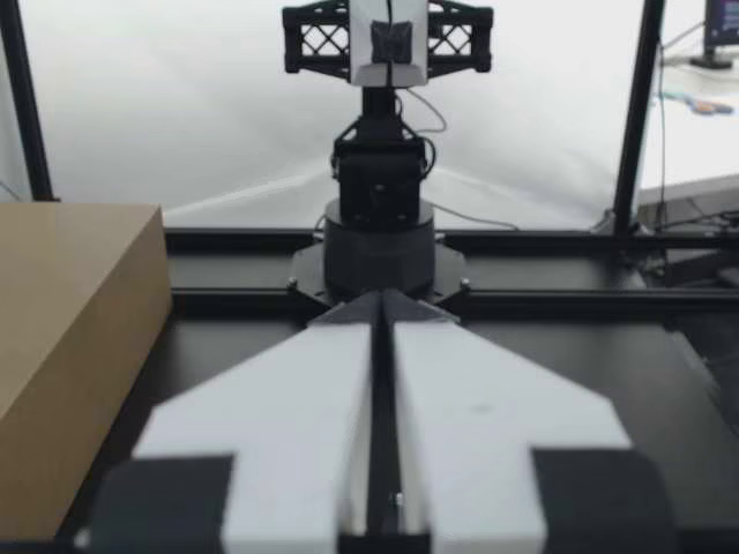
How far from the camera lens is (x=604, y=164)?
0.955m

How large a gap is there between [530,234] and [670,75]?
107.3 centimetres

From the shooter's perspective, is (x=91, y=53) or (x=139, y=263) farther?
(x=91, y=53)

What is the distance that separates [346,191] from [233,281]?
0.637 ft

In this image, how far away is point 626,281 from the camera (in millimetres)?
854

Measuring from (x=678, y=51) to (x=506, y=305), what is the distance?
4.861 feet

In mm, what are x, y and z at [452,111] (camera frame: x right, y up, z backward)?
(80, 218, -992)

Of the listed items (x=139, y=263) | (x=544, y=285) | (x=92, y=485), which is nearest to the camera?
(x=92, y=485)

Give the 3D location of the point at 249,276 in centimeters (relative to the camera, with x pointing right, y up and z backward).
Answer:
(-16.4, -0.4, -85.0)

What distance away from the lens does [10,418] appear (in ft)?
1.447

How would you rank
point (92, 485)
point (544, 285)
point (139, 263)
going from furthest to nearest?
point (544, 285) > point (139, 263) > point (92, 485)

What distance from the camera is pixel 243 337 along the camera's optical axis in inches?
29.19

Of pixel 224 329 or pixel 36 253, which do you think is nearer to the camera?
pixel 36 253

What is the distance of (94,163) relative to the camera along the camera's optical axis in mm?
931

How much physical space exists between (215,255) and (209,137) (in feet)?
0.601

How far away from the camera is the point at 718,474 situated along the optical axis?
56.9 cm

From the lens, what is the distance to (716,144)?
1298 mm

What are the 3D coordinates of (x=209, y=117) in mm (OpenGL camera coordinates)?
(-240, 206, -970)

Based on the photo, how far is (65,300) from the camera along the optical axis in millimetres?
552

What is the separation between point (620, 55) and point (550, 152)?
151 millimetres

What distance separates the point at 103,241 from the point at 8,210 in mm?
126

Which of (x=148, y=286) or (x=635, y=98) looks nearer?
(x=148, y=286)

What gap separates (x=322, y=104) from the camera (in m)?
1.025
